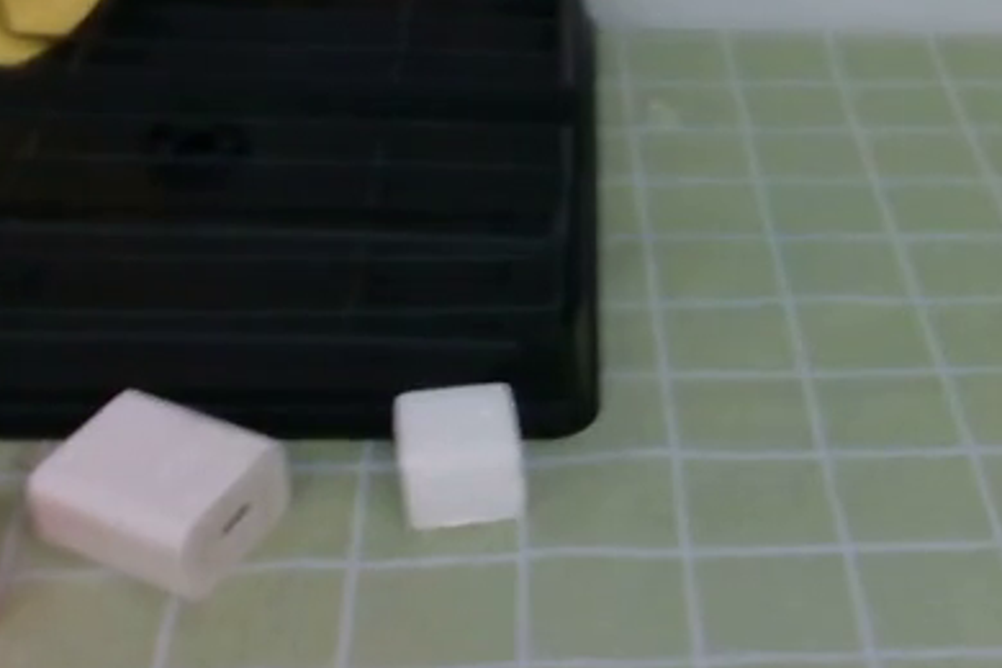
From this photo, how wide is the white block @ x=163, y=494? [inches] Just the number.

2.5

